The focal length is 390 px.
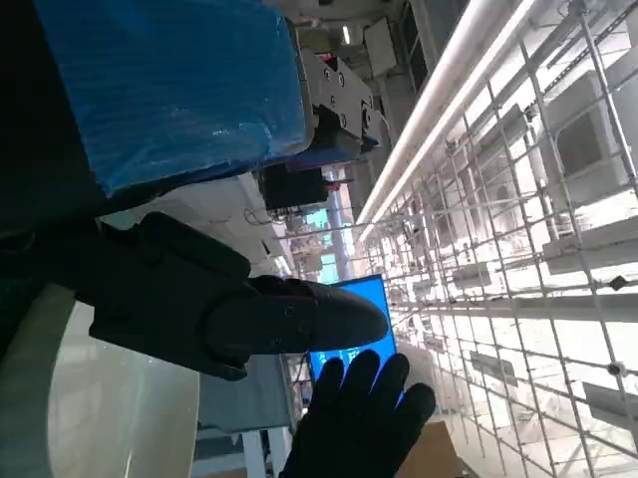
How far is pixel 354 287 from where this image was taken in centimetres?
139.2

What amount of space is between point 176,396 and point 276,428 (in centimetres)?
87.1

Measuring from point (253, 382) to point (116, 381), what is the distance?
0.89 m

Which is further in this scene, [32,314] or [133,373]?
[133,373]

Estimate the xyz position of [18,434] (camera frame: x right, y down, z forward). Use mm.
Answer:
(-154, 99, 199)

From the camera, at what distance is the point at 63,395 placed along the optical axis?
0.28 m

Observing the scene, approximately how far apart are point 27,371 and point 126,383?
16.9 cm

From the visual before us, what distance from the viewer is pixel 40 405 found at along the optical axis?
20.7 centimetres

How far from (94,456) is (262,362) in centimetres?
91.9

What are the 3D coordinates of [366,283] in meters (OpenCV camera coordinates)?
(0.173, 0.149, 1.394)

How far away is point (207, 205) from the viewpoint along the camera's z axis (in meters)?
2.00

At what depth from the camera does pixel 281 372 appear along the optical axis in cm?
120.3

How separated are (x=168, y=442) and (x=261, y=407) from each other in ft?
2.79

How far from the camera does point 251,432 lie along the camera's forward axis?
1.21 meters

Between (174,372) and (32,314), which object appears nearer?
(32,314)

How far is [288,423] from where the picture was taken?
1.19 meters

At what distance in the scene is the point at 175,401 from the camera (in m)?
0.43

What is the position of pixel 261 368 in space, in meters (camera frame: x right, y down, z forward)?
(-0.172, 0.392, 1.200)

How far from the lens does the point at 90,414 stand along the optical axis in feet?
1.01

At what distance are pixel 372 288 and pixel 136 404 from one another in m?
1.07
